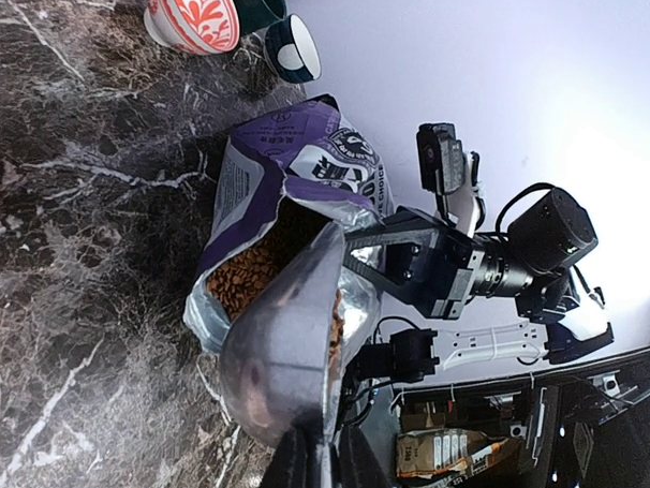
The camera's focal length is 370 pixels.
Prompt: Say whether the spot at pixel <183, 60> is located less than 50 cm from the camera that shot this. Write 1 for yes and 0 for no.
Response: 1

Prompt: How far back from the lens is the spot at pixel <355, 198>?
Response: roughly 24.8 cm

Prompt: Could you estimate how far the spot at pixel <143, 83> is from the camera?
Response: roughly 27.2 cm

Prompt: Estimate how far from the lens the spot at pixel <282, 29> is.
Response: roughly 47.8 cm

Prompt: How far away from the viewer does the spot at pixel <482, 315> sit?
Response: roughly 76.7 cm

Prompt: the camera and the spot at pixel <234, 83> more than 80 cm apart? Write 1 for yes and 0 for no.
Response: 0

